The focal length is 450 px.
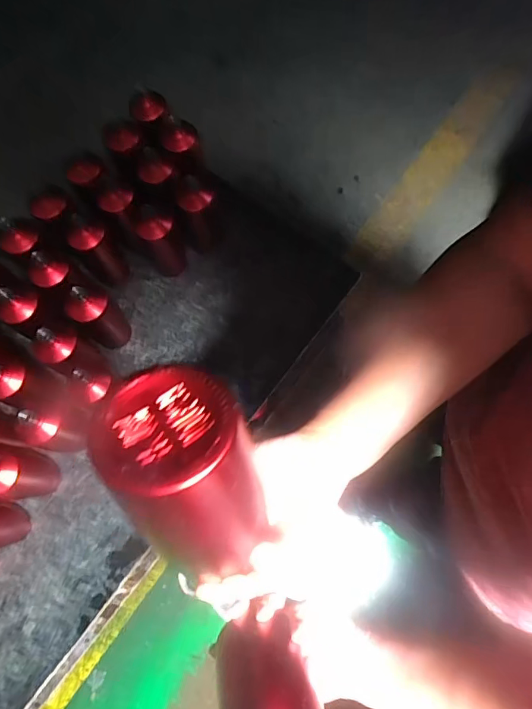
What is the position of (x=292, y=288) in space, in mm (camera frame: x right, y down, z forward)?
(59, -149, 1031)

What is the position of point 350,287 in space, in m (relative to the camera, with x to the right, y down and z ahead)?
(0.189, -0.150, 1.017)

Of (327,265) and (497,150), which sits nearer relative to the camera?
(327,265)

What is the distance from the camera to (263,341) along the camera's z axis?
1.015 meters

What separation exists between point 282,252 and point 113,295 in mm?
385

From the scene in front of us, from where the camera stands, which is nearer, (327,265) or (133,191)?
(133,191)

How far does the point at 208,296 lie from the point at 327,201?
62.7cm

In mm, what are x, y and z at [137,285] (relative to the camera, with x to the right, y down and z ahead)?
(-285, -153, 1025)

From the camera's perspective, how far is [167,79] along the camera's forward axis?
166.3 centimetres

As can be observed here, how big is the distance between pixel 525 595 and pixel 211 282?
808mm

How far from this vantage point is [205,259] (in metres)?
1.036

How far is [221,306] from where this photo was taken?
3.339 ft

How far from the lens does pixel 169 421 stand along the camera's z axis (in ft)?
0.745

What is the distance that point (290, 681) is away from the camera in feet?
1.202

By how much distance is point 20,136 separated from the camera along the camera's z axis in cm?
124.4

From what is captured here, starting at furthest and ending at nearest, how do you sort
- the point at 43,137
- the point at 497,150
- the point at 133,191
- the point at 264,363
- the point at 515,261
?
the point at 497,150, the point at 43,137, the point at 264,363, the point at 133,191, the point at 515,261

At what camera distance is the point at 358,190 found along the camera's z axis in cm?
148.3

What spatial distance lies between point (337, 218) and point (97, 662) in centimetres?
139.6

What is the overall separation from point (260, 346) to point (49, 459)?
1.570 ft

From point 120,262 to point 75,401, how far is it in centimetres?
30.7

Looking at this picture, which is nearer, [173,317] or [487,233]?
[487,233]

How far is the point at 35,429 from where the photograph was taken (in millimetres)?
765

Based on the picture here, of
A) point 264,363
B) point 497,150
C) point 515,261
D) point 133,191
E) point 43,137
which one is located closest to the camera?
point 515,261
